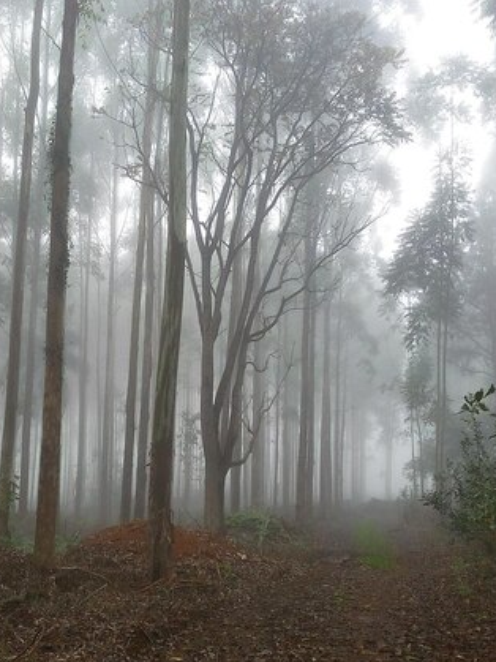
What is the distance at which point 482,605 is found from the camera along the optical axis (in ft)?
24.5

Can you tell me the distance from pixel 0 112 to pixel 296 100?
13.6 meters

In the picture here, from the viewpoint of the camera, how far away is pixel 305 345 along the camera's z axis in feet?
62.4

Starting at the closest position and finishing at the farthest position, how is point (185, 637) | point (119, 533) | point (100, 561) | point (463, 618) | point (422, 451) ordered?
point (185, 637)
point (463, 618)
point (100, 561)
point (119, 533)
point (422, 451)

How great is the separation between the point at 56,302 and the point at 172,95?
10.8ft

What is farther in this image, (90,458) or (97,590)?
(90,458)

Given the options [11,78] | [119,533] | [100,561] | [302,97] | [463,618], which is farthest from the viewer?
[11,78]

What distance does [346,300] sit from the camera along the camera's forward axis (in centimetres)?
3074

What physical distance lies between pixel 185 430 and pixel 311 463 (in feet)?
36.2

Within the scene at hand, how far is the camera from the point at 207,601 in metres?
7.33

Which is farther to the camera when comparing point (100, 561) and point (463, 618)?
point (100, 561)

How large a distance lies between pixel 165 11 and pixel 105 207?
1326 centimetres

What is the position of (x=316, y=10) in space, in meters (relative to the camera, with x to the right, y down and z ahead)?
(1.35, -6.40, 13.60)

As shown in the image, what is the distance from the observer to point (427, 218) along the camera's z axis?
20.9 meters

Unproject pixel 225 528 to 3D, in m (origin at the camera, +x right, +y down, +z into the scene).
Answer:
(-0.45, 3.78, 12.52)

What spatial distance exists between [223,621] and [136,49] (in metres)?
19.2

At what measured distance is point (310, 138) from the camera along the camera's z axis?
13837 mm

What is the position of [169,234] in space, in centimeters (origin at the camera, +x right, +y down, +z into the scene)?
(-104, -127, 873)

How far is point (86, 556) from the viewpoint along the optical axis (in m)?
8.91

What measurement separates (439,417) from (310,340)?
182 inches

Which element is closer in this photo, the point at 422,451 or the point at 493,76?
the point at 493,76

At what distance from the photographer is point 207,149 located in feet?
45.5

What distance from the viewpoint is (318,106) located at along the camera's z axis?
13.6 metres
